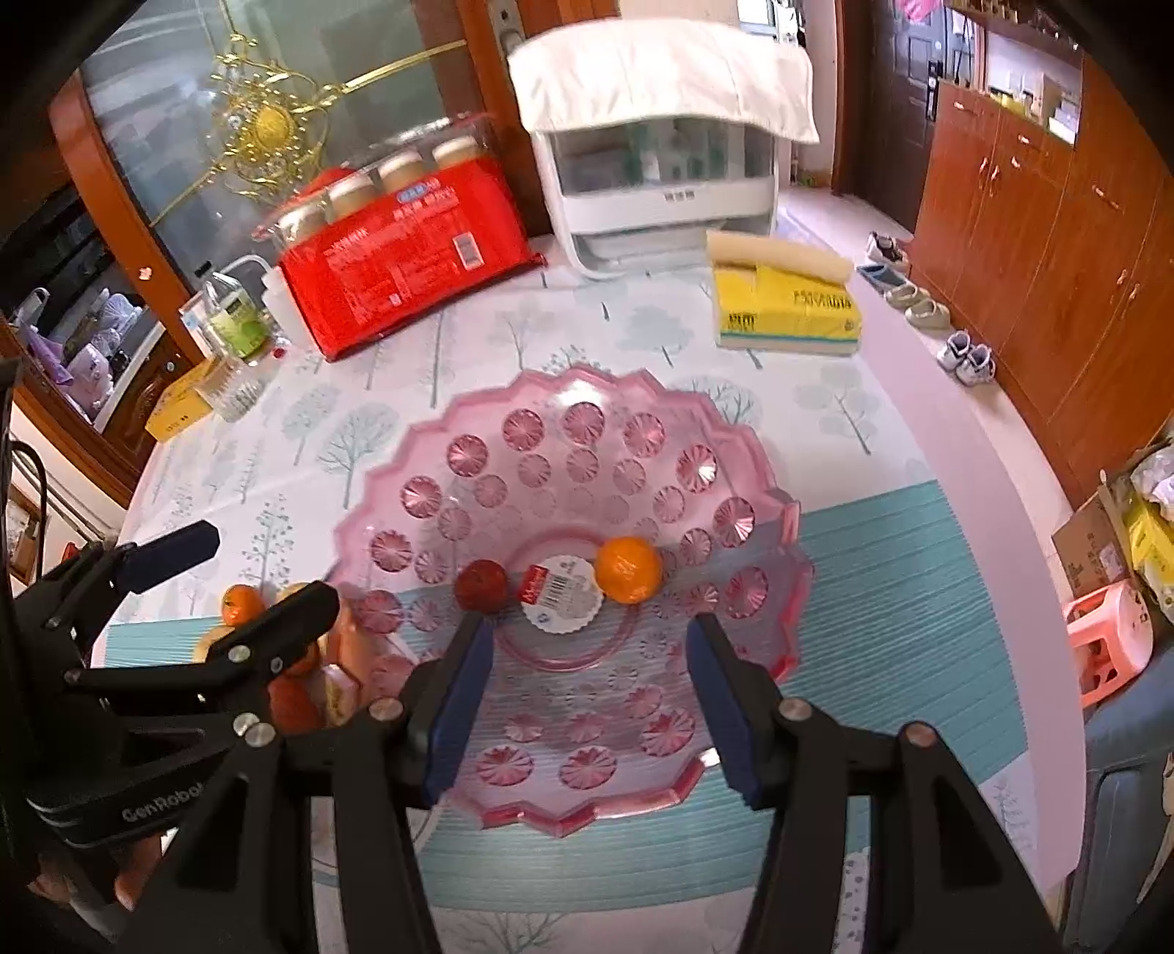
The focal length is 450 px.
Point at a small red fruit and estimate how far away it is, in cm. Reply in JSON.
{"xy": [481, 585], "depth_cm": 26.8}
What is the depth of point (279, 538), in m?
0.354
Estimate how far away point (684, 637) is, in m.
0.241
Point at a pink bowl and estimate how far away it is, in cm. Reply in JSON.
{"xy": [439, 470], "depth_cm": 29.8}
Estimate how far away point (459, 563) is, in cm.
29.4
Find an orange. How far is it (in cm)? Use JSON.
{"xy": [628, 569], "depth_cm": 25.0}
